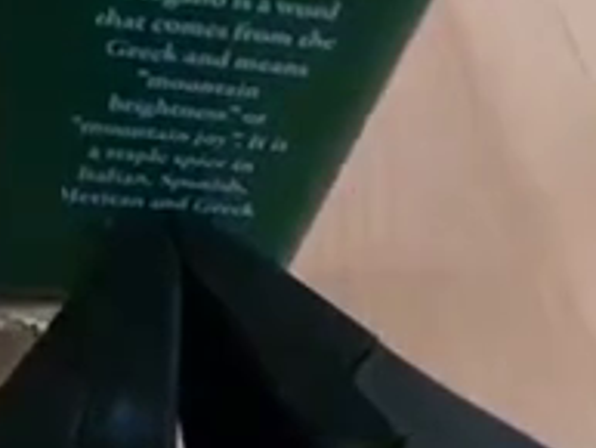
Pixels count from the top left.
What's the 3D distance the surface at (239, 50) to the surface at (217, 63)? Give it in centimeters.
0.2
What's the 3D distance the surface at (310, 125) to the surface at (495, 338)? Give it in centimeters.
8.1
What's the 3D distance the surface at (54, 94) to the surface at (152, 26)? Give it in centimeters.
1.2
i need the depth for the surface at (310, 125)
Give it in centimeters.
9.8
